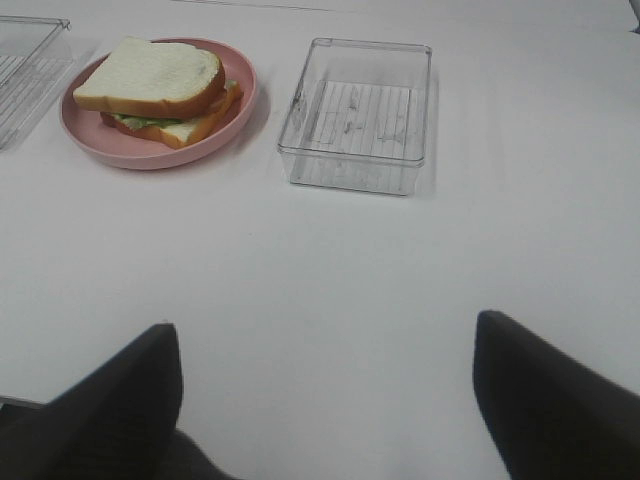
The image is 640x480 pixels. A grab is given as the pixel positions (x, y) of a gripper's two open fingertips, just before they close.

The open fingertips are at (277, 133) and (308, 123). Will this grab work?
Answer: No

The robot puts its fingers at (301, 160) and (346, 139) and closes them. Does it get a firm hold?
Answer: No

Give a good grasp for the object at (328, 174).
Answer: [[279, 122], [306, 134]]

